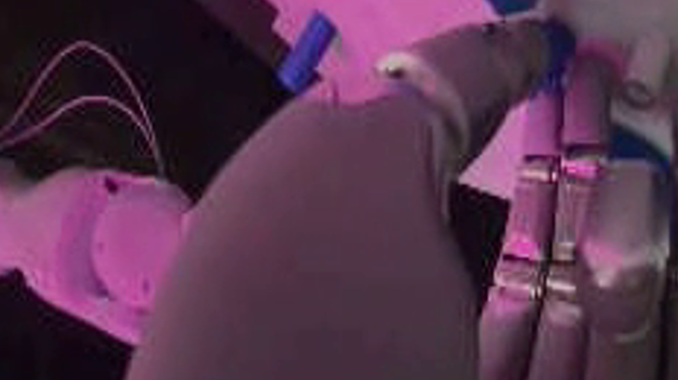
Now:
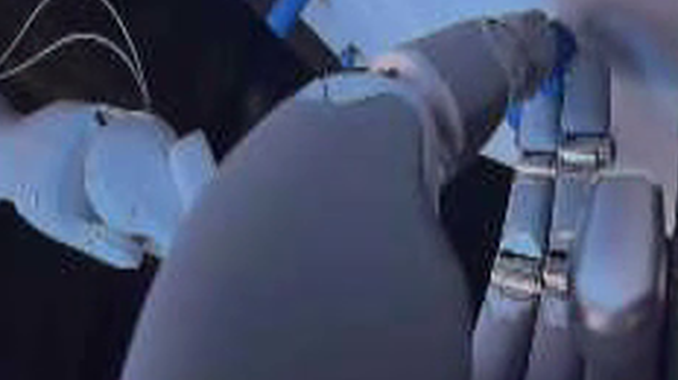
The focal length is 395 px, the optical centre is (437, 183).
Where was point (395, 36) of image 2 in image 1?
hidden
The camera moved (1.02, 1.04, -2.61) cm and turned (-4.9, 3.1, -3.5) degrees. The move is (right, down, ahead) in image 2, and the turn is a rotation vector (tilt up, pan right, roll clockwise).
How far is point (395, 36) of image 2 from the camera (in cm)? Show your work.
In image 1: hidden, so can't triangulate
Estimated depth ~ 22.6 cm
